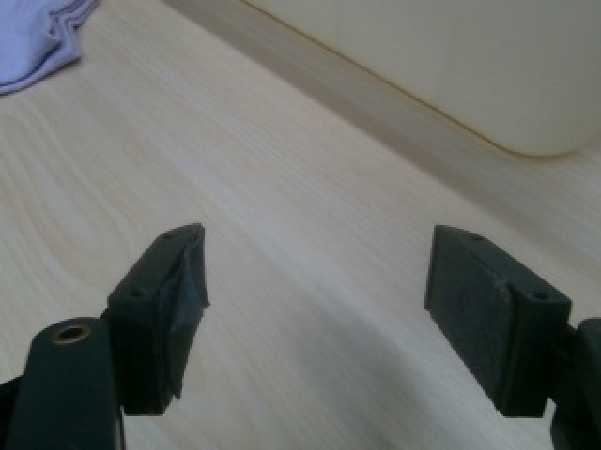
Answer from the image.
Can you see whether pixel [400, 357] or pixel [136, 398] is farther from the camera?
pixel [400, 357]
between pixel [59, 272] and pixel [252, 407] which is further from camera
Looks like pixel [59, 272].
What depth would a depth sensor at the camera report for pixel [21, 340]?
I'd estimate 139 mm.
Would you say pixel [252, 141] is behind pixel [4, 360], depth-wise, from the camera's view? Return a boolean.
true
